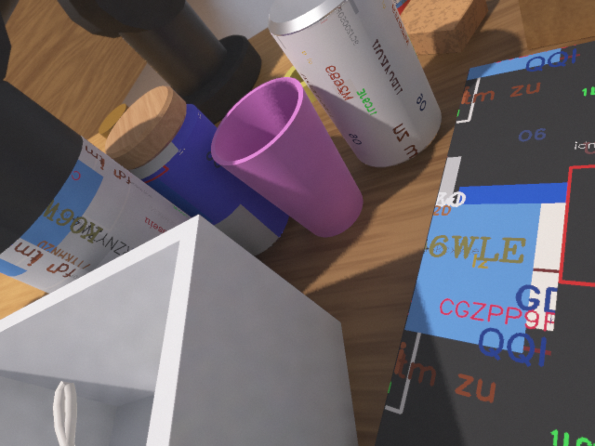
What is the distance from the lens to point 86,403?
283 millimetres

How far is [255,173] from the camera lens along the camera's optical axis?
218 millimetres

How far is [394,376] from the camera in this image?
0.187 meters

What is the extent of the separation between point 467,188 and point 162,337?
0.611 ft

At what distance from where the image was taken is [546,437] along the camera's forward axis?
0.478 ft

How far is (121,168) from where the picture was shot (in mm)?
210

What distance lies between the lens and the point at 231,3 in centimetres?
281.3

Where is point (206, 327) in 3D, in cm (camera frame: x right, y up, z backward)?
(-3.1, -3.6, -13.6)

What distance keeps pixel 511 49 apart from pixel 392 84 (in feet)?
0.373

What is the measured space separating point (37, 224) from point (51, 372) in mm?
125

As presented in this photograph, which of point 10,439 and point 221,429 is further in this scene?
point 10,439

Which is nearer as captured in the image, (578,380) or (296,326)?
(578,380)

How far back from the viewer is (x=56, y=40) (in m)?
2.642

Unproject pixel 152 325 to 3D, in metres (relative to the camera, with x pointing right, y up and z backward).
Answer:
(-0.075, -0.053, -0.208)

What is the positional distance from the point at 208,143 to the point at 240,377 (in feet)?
0.496

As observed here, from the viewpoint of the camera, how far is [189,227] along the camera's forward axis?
0.515 ft

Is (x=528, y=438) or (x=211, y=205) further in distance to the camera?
(x=211, y=205)
